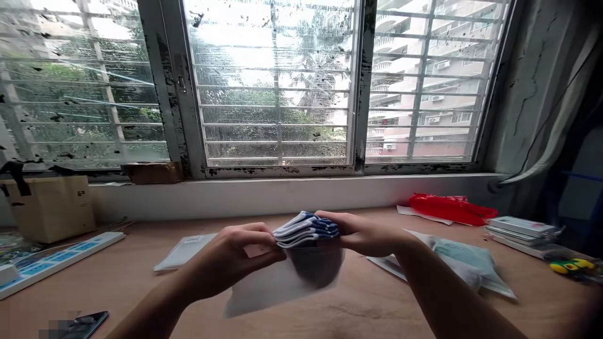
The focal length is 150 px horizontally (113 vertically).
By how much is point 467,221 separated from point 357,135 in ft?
2.08

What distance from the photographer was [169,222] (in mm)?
697

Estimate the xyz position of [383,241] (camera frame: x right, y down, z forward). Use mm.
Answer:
(108, 123, 193)

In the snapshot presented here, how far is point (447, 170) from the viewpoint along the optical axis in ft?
2.99

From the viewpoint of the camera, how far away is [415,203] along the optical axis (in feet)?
2.12

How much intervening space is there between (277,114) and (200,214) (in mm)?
696

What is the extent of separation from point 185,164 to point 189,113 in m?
0.29

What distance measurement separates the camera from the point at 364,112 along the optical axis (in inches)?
27.26

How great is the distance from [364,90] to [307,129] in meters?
0.34

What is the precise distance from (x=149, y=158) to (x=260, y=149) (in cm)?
50.1

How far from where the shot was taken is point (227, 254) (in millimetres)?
171

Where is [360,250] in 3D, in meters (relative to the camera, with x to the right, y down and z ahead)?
(0.080, 0.143, 0.199)

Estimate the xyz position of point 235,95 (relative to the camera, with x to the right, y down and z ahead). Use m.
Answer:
(-2.093, -3.191, 4.753)

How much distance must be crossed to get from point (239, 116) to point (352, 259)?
2.627 ft

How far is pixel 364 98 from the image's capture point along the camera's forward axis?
0.67 metres

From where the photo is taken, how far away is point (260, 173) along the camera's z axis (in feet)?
2.35

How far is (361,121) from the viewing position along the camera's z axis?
2.317ft

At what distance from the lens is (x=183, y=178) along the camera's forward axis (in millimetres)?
682
